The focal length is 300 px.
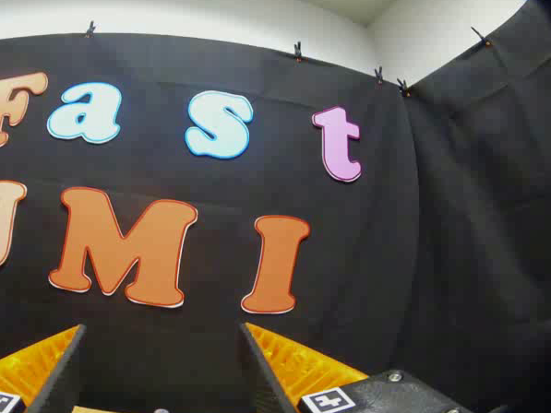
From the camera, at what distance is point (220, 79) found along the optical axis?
33.17 inches

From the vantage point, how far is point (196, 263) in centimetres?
69.6

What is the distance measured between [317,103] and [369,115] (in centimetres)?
20.7

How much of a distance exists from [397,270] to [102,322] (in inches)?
33.49

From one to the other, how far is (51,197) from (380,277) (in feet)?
3.15

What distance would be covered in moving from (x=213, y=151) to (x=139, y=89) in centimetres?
31.3

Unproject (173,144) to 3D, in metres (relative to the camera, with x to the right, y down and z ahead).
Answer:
(-0.258, -0.190, 0.745)

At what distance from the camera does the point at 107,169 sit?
2.216 feet

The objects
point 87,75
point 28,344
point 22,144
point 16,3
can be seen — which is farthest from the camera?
point 16,3

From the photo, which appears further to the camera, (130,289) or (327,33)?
(327,33)

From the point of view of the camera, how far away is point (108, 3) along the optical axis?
1.13m

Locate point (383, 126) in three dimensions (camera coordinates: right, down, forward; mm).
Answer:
(404, -307, 997)

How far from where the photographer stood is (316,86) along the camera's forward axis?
0.95 m

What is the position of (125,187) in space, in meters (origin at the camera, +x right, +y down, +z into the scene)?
(-0.368, -0.055, 0.679)

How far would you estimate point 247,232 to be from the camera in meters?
0.75

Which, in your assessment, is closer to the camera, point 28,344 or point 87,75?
point 28,344

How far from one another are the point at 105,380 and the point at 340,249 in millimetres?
742

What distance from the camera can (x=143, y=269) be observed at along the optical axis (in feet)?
2.14

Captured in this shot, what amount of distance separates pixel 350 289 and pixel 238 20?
158.1cm

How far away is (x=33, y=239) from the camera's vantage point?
0.58 metres

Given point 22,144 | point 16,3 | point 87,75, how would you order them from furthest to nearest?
1. point 16,3
2. point 87,75
3. point 22,144

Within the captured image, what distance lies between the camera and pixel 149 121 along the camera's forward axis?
739 mm

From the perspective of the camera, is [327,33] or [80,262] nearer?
[80,262]
